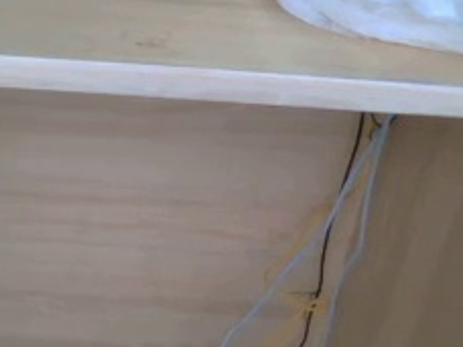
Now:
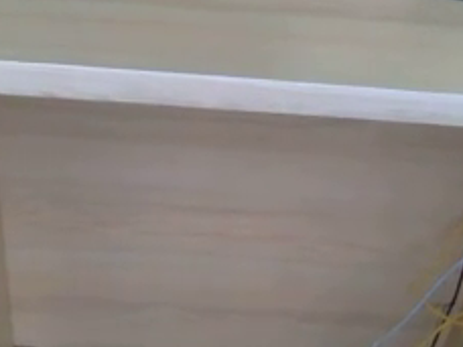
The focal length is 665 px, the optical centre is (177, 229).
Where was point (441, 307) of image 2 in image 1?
[302, 295]
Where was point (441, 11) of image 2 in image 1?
out of view
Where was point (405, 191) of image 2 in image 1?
[253, 177]
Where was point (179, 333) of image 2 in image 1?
[55, 319]
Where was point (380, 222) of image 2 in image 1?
[234, 208]
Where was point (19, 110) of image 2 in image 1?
out of view
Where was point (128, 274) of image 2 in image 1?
out of view
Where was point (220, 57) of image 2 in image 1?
out of view
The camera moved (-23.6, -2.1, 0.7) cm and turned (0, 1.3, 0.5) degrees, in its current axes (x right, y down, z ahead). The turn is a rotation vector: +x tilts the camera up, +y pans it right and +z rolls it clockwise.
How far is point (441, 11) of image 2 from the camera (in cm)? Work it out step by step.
Same point in image 1: out of view, so can't triangulate
Estimated depth ≈ 46.0 cm
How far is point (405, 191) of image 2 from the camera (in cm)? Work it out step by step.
Same point in image 1: (253, 177)
Lens distortion: small
Without the rotation = (253, 177) rotated by (0, -1.3, -0.5) degrees = (237, 177)
Parallax in x = 237 − 405 = -168 px
Pixels from centre = 237 − 177 = 60 px
Depth = (focal length × move right − pixels from centre × move ahead) / parallax = (665 × (-23.6) − 60 × 0.7) / (-168) = (-15694 − 42) / (-168) = -15736 / (-168) = 93.7 cm
